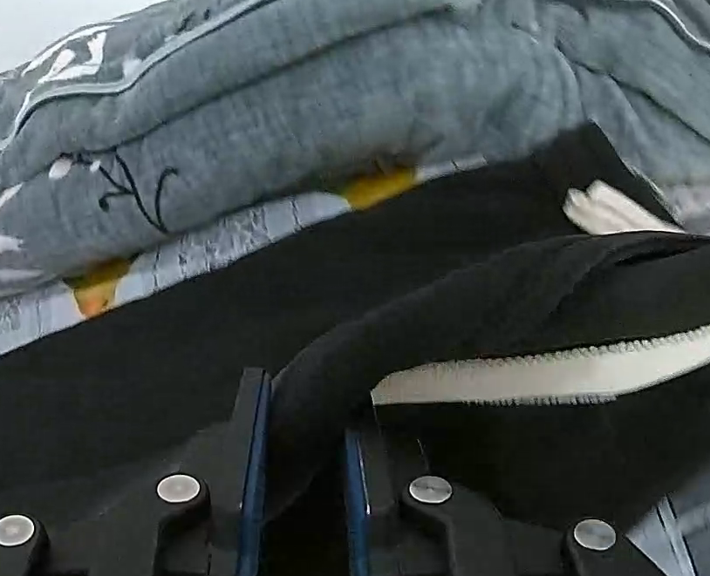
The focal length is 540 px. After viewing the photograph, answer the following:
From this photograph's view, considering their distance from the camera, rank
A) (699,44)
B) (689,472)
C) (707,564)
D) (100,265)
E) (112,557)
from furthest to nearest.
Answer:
(100,265) → (699,44) → (689,472) → (707,564) → (112,557)

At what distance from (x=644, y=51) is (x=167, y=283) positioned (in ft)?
1.252

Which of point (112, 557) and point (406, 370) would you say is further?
point (406, 370)

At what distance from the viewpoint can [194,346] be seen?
335mm

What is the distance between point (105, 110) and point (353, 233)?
0.200 metres

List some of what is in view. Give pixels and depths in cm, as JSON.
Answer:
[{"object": "pants", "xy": [119, 378], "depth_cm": 33.6}]

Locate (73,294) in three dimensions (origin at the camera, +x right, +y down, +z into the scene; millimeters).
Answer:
(-238, 8, 416)

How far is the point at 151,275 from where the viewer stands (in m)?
0.408

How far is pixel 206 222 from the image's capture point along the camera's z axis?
1.373ft

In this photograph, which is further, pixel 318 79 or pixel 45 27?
pixel 45 27

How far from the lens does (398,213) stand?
1.125 feet

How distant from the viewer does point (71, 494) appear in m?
0.282

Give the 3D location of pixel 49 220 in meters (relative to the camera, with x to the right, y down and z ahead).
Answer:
(-0.234, -0.049, 0.365)

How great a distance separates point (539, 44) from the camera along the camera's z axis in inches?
12.50

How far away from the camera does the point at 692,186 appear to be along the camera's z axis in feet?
0.996

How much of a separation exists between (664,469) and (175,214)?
34.1cm

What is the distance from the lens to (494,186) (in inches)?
12.63

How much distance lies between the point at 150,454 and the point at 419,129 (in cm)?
26.5
